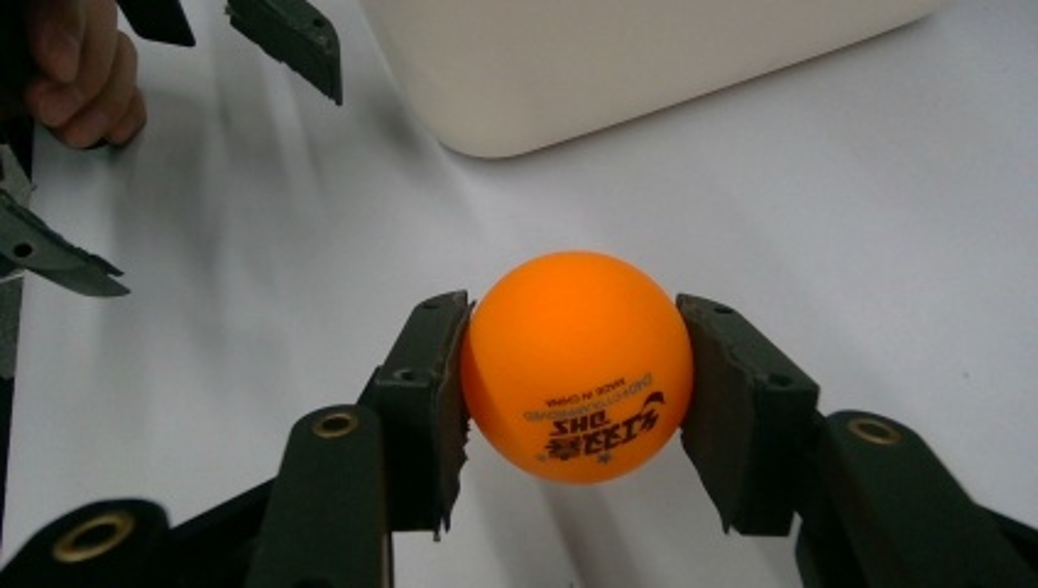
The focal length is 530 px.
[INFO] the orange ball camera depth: 3 inches.
